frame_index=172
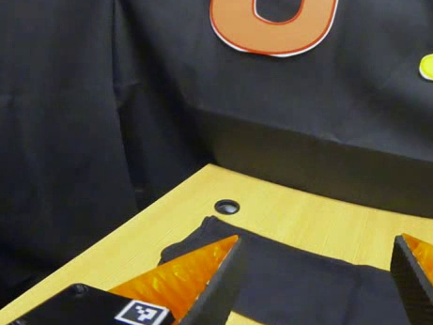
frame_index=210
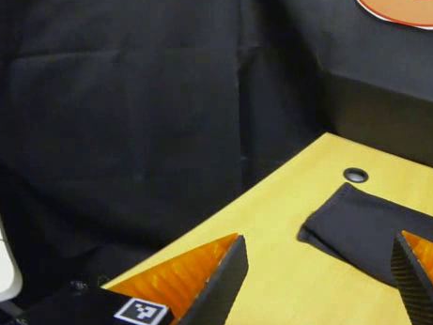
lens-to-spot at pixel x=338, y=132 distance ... 711 mm
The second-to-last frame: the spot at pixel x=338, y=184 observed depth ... 611 mm
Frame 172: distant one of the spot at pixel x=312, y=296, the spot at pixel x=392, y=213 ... the spot at pixel x=392, y=213
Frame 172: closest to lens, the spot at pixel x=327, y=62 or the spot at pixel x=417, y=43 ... the spot at pixel x=417, y=43
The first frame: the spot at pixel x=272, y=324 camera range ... 395 mm
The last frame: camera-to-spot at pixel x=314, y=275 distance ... 392 mm
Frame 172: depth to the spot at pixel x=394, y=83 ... 438 mm
